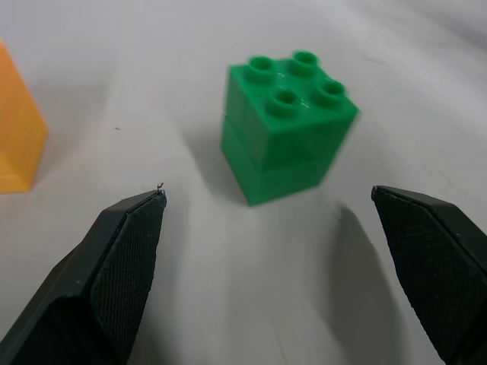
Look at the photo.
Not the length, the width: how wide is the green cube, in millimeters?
47 millimeters

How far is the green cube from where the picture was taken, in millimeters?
84 millimeters

